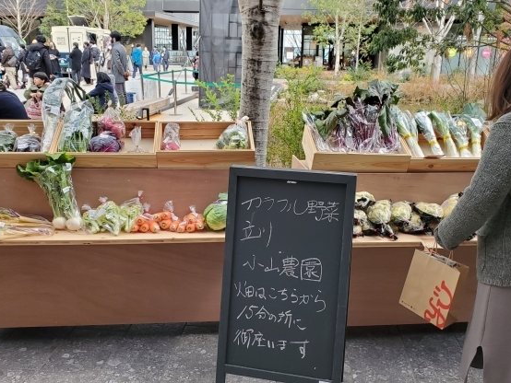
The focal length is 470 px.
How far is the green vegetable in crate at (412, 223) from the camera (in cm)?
302.1
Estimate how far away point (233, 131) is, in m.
3.215
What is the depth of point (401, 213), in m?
3.049
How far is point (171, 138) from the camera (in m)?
3.262
